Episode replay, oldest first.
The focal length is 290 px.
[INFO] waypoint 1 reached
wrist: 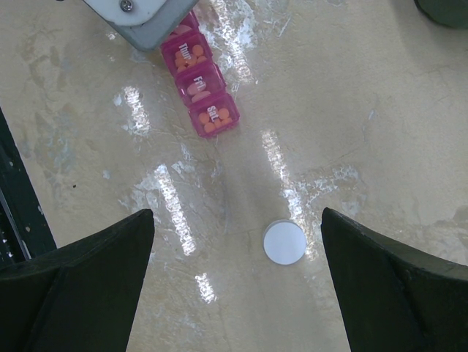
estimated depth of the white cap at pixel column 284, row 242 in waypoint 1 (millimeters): 258
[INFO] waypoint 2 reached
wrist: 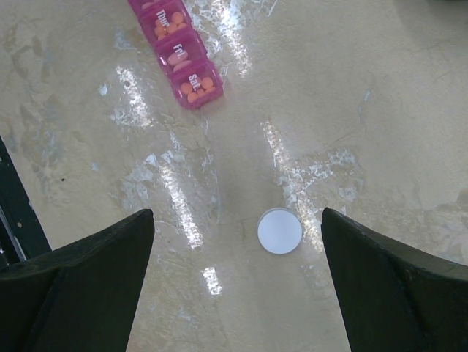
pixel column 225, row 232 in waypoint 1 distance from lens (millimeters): 270
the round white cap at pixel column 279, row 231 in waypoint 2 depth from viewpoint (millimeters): 250
